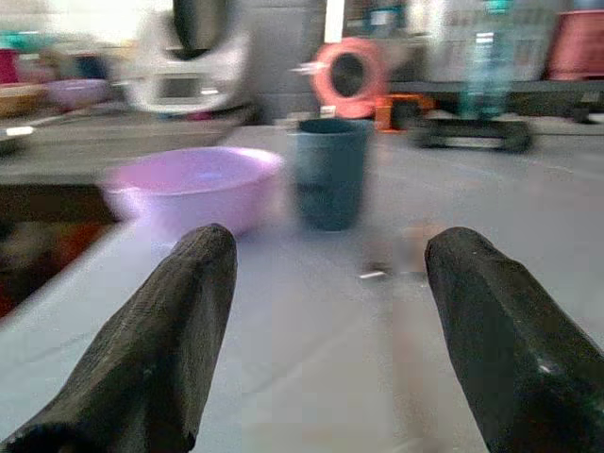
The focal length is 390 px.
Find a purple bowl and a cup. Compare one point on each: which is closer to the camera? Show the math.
Purple bowl: at (74, 93), depth ≈ 96.6 cm
Cup: at (330, 165), depth ≈ 30.6 cm
Depths: 30.6 < 96.6
Closer: cup
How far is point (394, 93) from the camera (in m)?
0.77
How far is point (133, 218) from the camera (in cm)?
38.8
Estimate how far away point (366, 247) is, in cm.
31.9
